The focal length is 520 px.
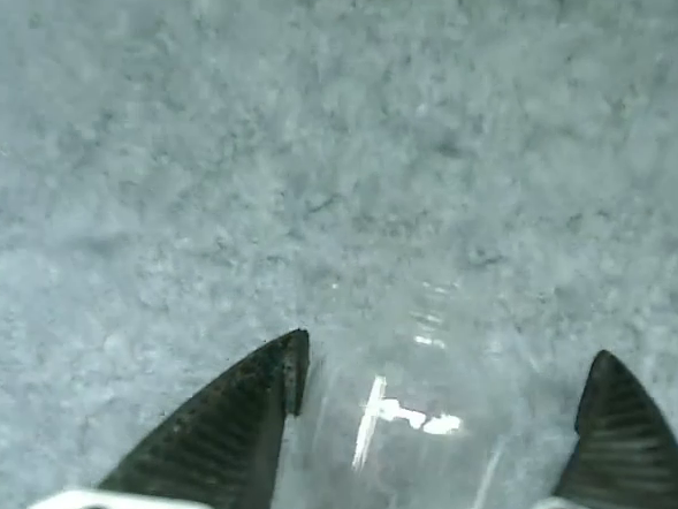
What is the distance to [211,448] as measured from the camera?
3.50 inches

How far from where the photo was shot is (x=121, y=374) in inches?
5.23

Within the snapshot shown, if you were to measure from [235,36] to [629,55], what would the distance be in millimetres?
92

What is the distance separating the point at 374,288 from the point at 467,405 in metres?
0.036

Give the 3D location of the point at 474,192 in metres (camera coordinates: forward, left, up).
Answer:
(0.122, -0.032, 0.015)

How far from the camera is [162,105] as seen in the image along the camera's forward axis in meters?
0.127

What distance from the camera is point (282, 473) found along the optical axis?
5.17 inches

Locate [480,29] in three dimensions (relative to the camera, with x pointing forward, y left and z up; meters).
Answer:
(0.119, -0.033, 0.052)

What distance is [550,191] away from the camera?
12.0 cm

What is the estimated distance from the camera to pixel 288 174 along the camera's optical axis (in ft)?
0.411

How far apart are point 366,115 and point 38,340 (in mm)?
100

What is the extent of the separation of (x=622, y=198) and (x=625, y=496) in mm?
70

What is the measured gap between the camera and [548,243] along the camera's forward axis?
0.121 m

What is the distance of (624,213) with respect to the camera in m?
0.119

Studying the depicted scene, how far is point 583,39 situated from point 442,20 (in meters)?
0.032

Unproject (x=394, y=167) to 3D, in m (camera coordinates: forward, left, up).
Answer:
(0.123, -0.013, 0.021)

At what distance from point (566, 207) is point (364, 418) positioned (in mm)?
70

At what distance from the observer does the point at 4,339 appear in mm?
135
